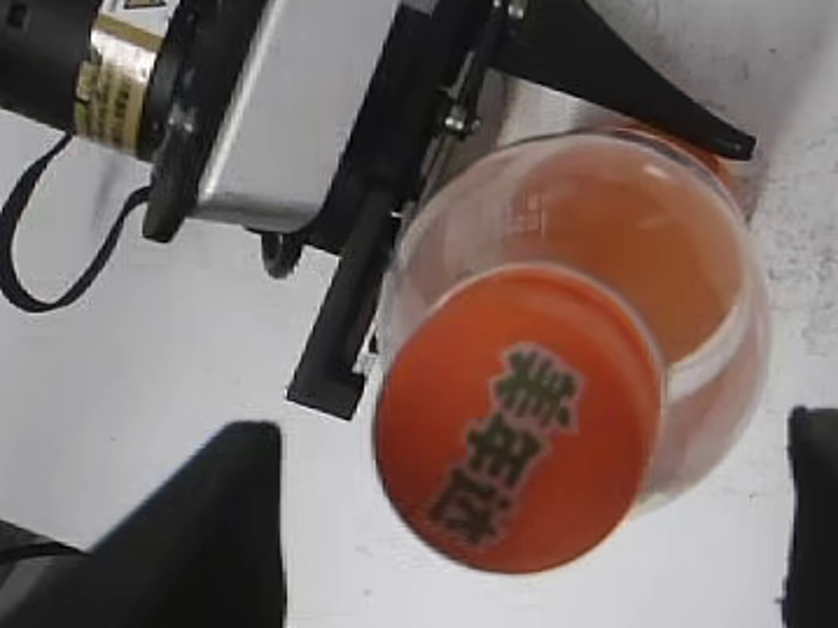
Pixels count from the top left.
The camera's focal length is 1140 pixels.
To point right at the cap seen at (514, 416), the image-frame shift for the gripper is up.
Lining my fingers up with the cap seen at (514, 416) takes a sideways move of 0.2 centimetres left.
